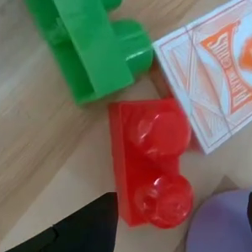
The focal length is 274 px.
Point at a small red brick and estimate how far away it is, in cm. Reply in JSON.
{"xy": [149, 164], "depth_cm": 12.4}
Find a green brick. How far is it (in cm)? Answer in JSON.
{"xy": [94, 46], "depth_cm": 10.6}
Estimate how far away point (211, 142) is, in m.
0.15
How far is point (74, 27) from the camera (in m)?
0.10
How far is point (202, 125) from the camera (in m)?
0.15
